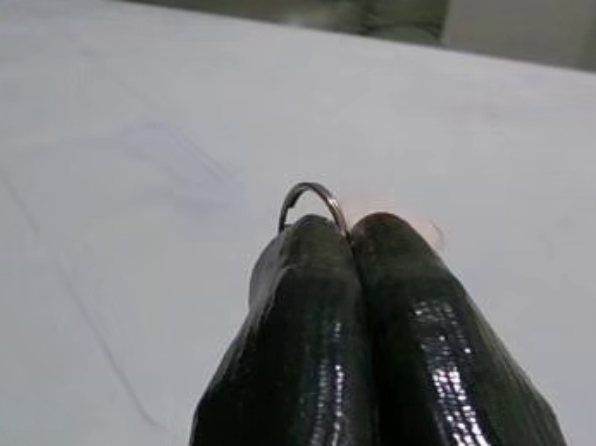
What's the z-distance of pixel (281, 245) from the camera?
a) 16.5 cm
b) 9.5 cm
b)
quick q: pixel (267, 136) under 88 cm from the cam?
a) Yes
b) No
a)
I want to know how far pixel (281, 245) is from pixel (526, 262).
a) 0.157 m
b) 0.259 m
b)
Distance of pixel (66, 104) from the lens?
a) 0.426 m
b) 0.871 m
a)
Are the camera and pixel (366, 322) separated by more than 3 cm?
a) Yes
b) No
a)
